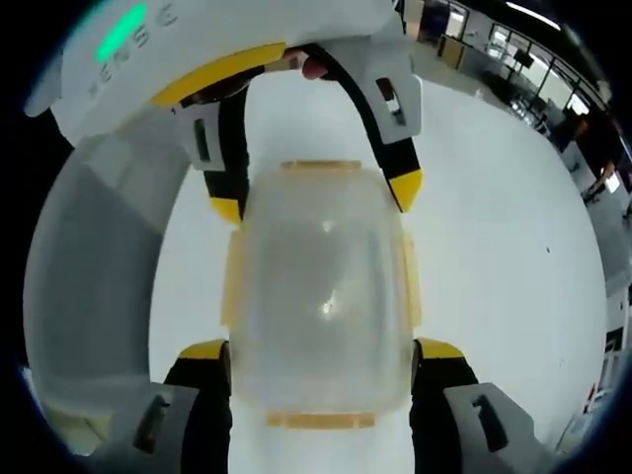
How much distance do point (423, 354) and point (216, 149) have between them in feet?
0.47

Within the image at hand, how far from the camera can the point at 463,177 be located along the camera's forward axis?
244 mm

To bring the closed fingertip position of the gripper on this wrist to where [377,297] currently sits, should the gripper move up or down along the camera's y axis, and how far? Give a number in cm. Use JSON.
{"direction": "up", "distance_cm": 2.0}

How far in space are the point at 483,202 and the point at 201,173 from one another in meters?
0.40

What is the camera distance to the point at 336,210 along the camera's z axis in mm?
147

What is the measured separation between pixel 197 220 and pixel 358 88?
0.23 meters

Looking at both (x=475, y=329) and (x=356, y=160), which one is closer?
(x=475, y=329)

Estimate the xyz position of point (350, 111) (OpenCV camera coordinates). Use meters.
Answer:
(0.051, -0.220, 0.296)

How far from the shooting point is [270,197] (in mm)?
147

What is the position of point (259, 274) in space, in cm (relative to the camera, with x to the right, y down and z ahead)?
(-3.9, 2.0, 13.1)

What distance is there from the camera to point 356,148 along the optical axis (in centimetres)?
25.7

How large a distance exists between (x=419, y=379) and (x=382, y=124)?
0.11 m

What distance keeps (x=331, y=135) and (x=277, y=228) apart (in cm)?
19.6

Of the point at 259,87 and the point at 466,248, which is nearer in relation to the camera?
the point at 466,248

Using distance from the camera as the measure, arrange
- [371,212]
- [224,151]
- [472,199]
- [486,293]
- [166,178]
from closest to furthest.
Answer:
1. [224,151]
2. [371,212]
3. [486,293]
4. [472,199]
5. [166,178]

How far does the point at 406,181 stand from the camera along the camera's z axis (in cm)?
10.2

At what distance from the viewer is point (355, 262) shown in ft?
0.45

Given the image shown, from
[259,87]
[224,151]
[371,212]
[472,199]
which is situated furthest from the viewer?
[259,87]

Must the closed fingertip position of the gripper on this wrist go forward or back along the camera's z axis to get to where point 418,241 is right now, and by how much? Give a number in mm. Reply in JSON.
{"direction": "forward", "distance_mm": 77}

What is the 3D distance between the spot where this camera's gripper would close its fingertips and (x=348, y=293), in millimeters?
24

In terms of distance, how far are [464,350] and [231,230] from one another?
282 mm

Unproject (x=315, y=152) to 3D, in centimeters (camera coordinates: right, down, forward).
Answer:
(-0.5, -11.8, 25.3)

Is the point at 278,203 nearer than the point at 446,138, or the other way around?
the point at 278,203

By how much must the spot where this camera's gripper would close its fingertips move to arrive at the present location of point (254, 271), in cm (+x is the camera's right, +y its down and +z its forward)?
(-5.4, -3.7, 0.3)

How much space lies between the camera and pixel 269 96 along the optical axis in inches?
12.79

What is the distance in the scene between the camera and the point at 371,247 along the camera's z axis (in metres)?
0.14

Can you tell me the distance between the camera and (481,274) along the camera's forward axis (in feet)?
0.62
